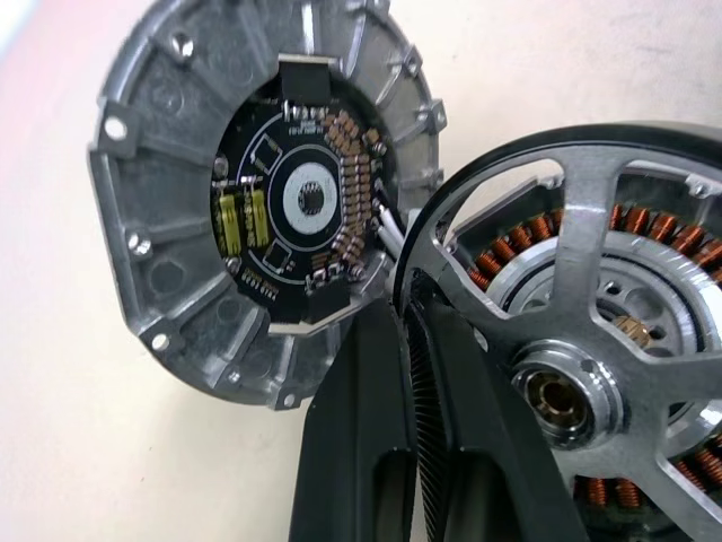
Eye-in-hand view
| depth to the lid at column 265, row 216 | 4 inches |
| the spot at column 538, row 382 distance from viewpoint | 3 inches |
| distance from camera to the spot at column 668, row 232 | 4 inches |
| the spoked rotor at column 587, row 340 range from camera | 3 inches |
